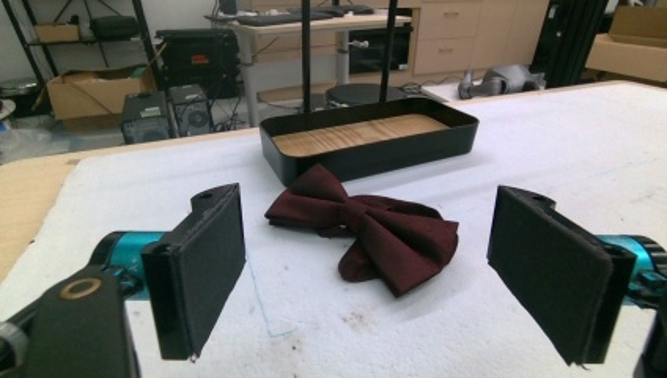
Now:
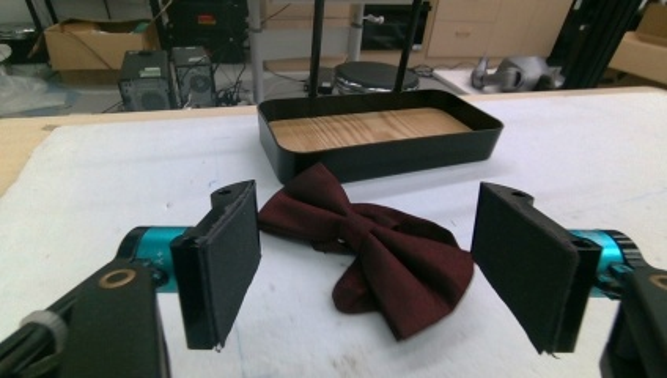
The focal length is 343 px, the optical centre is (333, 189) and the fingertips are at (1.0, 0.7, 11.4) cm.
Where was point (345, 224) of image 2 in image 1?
[344, 209]
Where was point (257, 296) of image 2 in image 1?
[273, 275]
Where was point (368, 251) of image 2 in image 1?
[366, 228]
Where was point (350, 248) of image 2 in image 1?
[350, 230]
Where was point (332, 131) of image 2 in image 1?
[327, 140]
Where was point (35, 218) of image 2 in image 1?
[76, 231]
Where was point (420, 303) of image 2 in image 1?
[412, 264]
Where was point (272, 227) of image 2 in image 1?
[281, 219]
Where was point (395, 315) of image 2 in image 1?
[392, 277]
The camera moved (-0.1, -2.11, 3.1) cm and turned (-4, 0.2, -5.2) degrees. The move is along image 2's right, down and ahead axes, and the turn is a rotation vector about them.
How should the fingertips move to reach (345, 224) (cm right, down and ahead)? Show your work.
Same point in image 1: (344, 209)
Lens distortion: small
With the camera's turn undone = (344, 209) rotated by (4, -0.2, 5.2) degrees = (342, 186)
Disparity in y = 186 − 224 = -38 px
Pixels from centre = 186 − 189 = -3 px
Depth = (focal length × move down − pixels from centre × move ahead) ÷ disparity = (343 × (-2.11) − (-3) × 3.1) ÷ (-38) = (-723.73 − (-9.3)) ÷ (-38) = -714.43 ÷ (-38) = 18.8 cm
Right of the camera = (x − centre x) × depth ÷ focal length = (345 − 333) × 18.8 ÷ 343 = 0.7 cm
Down from the camera = (y − centre y) × depth ÷ focal length = (224 − 189) × 18.8 ÷ 343 = 1.9 cm
From the fingertips = (right, down, depth) − fingertips = (0.7, 1.9, 18.8) − (1.0, 0.7, 11.4) = (-0.3, 1.2, 7.4) cm
Is that point where the fingertips would close? no
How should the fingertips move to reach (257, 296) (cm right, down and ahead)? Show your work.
Same point in image 1: (273, 275)
Lens distortion: small
With the camera's turn undone = (273, 275) rotated by (4, -0.2, 5.2) degrees = (266, 244)
Disparity in y = 244 − 296 = -52 px
Pixels from centre = 244 − 189 = 55 px
Depth = (focal length × move down − pixels from centre × move ahead) ÷ disparity = (343 × (-2.11) − 55 × 3.1) ÷ (-52) = (-723.73 − 170.5) ÷ (-52) = -894.23 ÷ (-52) = 17.2 cm
Right of the camera = (x − centre x) × depth ÷ focal length = (257 − 333) × 17.2 ÷ 343 = -3.8 cm
Down from the camera = (y − centre y) × depth ÷ focal length = (296 − 189) × 17.2 ÷ 343 = 5.4 cm
From the fingertips = (right, down, depth) − fingertips = (-3.8, 5.4, 17.2) − (1.0, 0.7, 11.4) = (-4.8, 4.7, 5.8) cm
Is that point where the fingertips would close? no
